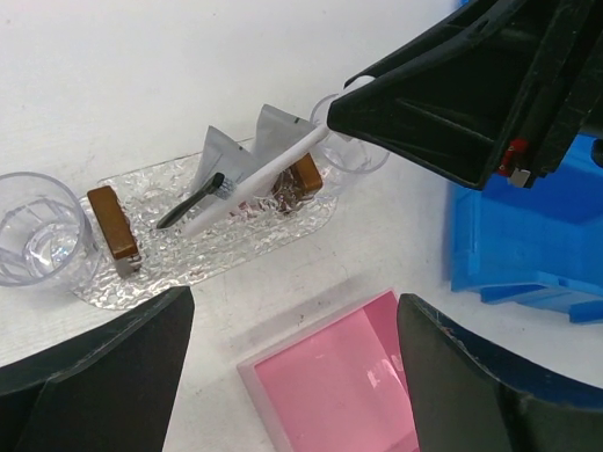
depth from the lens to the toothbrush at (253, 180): 271 mm
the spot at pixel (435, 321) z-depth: 109 mm
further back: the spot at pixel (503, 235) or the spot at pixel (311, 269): the spot at pixel (503, 235)
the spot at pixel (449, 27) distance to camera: 210 mm
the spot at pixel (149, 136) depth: 467 mm
